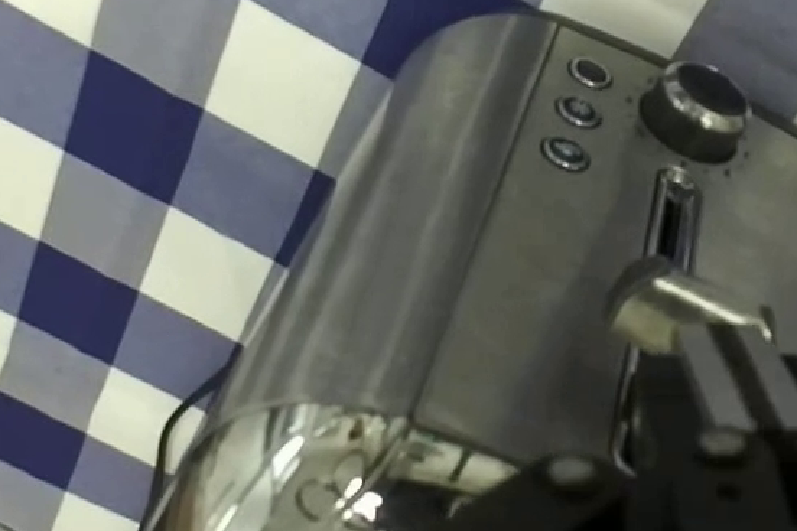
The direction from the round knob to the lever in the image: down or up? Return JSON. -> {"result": "down"}
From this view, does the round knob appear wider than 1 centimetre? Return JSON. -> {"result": true}
